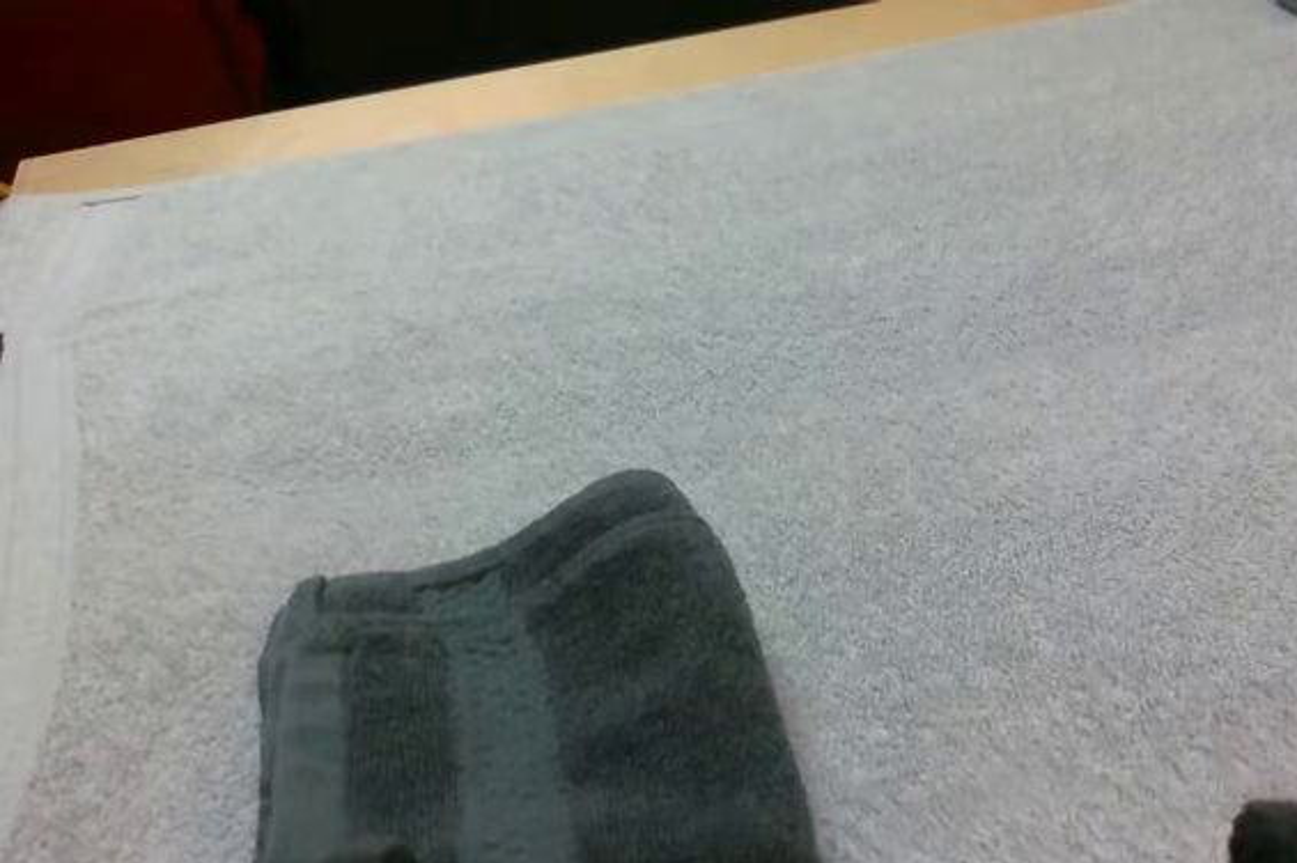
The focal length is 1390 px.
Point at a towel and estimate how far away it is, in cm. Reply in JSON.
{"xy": [542, 710], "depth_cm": 37.8}
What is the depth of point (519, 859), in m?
0.336
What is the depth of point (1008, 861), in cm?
35.8
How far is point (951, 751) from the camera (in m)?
0.384
